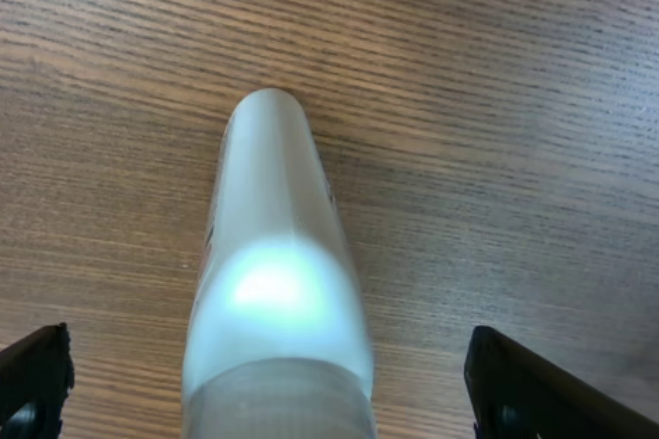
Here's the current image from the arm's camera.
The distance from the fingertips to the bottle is 0.032 m.
